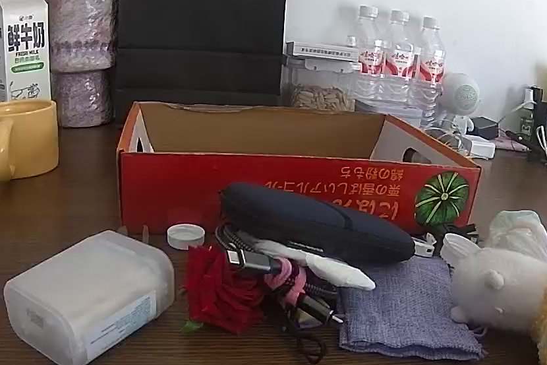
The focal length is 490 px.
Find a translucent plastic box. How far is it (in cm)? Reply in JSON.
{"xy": [90, 294], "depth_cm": 25.7}
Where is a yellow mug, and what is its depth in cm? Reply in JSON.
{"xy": [18, 138], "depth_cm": 49.1}
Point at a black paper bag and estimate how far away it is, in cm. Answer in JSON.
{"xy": [202, 14], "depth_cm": 67.7}
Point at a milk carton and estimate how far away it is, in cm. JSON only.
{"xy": [22, 42], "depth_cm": 61.5}
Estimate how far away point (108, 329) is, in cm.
25.3
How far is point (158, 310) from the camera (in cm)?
28.8
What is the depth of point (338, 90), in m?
0.734
